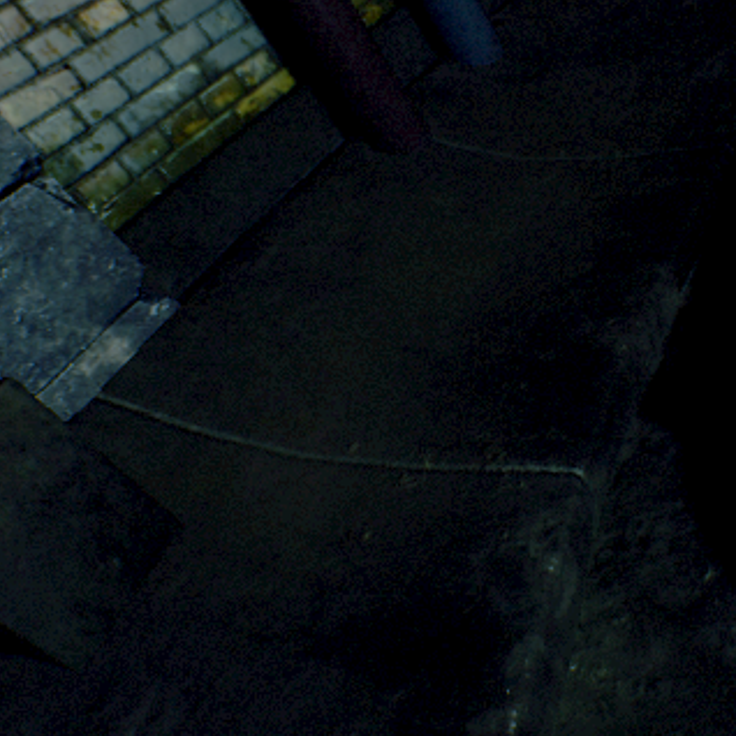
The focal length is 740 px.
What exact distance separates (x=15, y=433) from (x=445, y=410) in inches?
32.6

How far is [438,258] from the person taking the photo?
7.11ft

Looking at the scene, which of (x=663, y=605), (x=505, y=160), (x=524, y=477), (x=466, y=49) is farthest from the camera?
(x=466, y=49)

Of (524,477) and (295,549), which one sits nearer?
(524,477)

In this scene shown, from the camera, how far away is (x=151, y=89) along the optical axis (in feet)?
7.97

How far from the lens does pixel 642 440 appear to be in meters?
1.43

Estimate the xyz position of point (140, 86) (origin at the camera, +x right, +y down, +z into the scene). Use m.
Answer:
(-0.68, -0.88, 2.41)

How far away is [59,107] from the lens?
227 centimetres

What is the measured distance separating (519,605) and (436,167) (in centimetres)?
166

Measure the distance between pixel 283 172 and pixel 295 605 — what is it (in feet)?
5.18

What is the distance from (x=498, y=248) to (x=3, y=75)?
1.42 meters

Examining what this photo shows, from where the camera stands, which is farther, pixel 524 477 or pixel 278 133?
pixel 278 133

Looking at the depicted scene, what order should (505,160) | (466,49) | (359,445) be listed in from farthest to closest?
(466,49), (505,160), (359,445)

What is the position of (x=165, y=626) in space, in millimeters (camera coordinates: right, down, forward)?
(-371, 492, 1587)

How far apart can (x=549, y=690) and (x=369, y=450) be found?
0.70 meters

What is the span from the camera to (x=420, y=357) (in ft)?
6.13

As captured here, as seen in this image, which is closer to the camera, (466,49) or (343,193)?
(343,193)

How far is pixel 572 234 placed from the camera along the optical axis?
6.32 feet

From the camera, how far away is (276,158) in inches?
101

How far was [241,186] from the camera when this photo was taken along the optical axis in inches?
98.4

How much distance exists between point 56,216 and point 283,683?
132cm

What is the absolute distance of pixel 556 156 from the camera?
2.29 m

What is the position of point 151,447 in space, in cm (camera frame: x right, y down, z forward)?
(-50, 18, 194)
